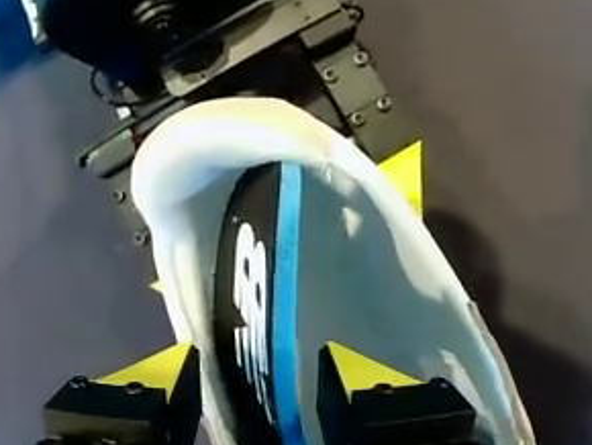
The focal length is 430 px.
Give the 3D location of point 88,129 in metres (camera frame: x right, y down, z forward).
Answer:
(-0.128, -0.056, 0.240)

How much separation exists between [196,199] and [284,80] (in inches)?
2.81

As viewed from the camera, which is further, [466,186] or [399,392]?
[466,186]

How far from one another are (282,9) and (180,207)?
90 millimetres

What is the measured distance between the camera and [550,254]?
182mm

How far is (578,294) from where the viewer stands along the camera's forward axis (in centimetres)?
17.7

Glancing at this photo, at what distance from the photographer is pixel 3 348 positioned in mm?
251

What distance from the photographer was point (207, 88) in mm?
155

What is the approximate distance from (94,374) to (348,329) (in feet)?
0.563

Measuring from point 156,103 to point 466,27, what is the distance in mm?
158

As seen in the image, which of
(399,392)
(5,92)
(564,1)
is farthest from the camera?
(5,92)

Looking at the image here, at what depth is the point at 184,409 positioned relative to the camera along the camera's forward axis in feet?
0.319

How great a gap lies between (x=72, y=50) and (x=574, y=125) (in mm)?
223

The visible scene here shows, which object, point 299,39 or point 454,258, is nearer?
point 299,39

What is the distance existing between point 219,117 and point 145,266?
15.4cm

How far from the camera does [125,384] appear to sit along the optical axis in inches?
3.53

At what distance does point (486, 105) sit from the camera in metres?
0.191

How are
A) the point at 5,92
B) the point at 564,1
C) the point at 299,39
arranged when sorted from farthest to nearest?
the point at 5,92
the point at 564,1
the point at 299,39

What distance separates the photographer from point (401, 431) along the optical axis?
0.260 feet

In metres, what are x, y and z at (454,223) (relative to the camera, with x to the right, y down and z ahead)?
(0.075, 0.001, 0.193)

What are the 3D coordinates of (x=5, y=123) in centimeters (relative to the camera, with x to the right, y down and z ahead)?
(-21.4, -7.0, 25.9)

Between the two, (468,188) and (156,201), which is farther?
(468,188)

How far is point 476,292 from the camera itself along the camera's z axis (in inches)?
7.47
